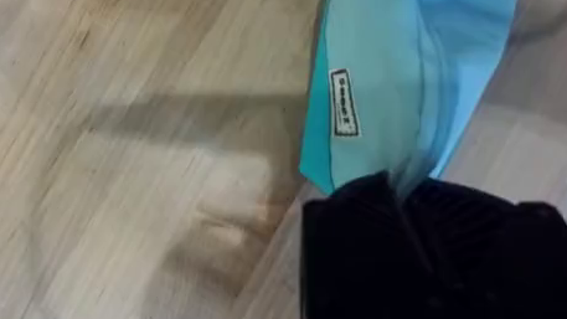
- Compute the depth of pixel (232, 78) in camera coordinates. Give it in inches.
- about 10.1 in
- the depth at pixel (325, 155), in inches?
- about 9.7 in
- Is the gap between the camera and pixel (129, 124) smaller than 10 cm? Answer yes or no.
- no
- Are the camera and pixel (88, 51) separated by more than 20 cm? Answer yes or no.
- yes
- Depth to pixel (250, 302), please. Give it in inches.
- about 10.1 in
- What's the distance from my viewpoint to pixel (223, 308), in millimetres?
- about 256 mm
